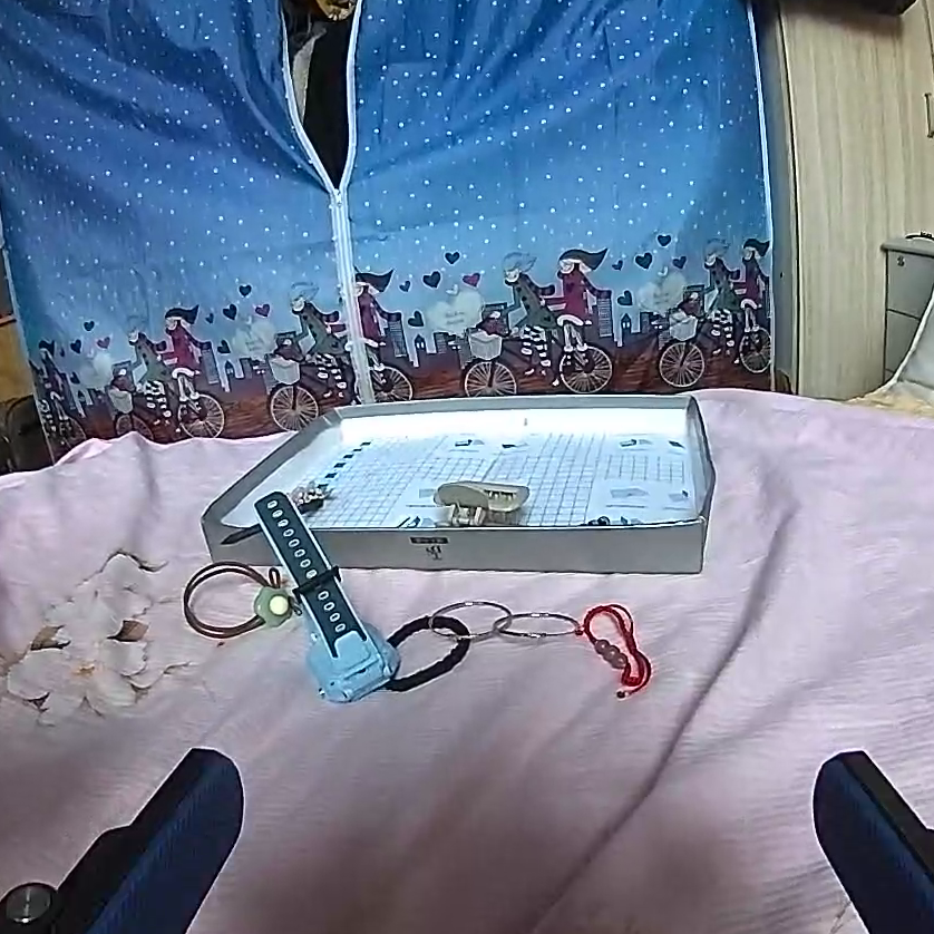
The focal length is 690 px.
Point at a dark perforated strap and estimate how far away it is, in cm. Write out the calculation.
Position in the image: (340, 650)
Opposite edges: (268, 493), (368, 693)
Size in the image = √((368 − 268)² + (693 − 493)²) = 224 px
Real size ≈ 10.9 cm
Distance from the camera = focal length × real size / size in the image = 690 × 10.9 / 224 = 33.6 cm
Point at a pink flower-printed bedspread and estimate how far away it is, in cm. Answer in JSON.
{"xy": [931, 678], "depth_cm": 27.1}
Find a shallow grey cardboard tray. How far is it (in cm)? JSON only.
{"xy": [541, 552], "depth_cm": 40.2}
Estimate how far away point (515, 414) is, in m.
0.62
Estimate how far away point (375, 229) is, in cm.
104.8
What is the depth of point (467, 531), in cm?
40.1
